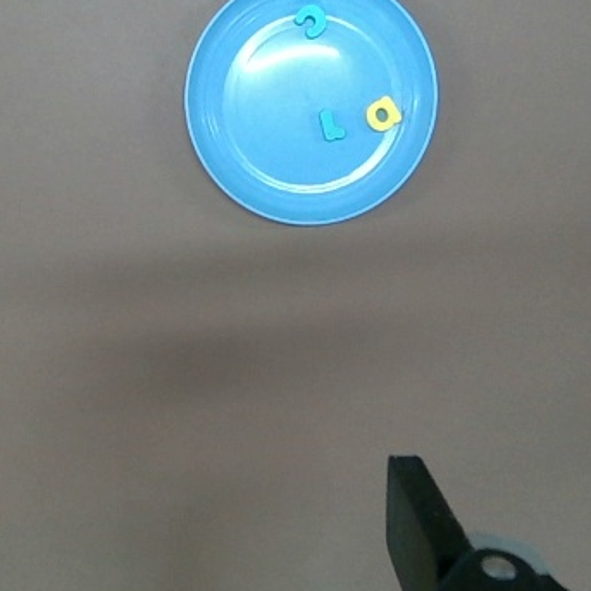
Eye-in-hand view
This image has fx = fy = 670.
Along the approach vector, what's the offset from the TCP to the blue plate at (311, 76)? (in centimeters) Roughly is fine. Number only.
39

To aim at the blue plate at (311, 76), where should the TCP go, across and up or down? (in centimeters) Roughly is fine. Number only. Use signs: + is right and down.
7, -14

